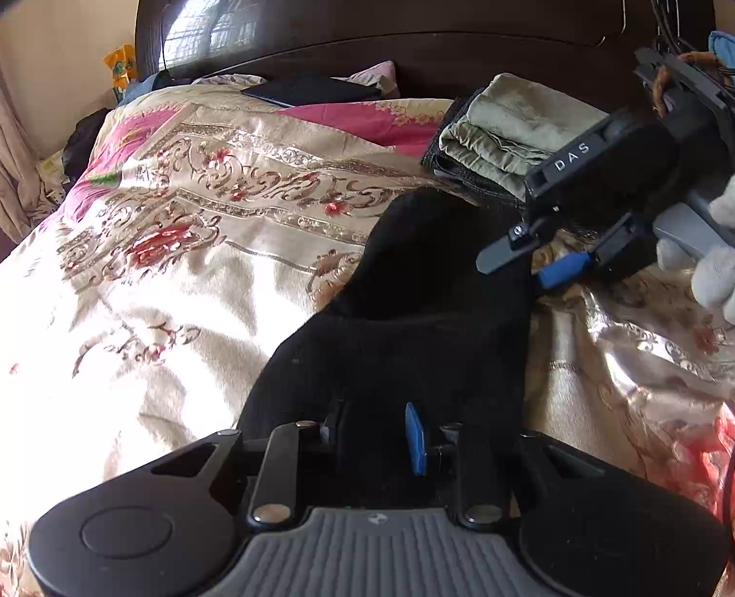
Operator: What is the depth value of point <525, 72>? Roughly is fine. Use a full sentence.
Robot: Point <525, 72> has a depth from the camera of 490 mm.
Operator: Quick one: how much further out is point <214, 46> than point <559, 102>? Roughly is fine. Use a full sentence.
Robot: The difference in camera distance, point <214, 46> minus point <559, 102>, is 381 mm.
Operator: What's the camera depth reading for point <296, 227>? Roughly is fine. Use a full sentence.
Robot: Along the camera's viewing axis, point <296, 227> is 346 mm out.
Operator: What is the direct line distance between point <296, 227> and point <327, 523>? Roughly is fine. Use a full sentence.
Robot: The straight-line distance between point <296, 227> and point <327, 523> is 317 mm.
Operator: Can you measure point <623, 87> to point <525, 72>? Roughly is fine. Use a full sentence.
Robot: Point <525, 72> lies at a distance from point <623, 87> of about 179 mm.
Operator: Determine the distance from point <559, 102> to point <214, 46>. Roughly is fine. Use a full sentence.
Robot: As the crow flies, point <559, 102> to point <214, 46> is 869 mm.
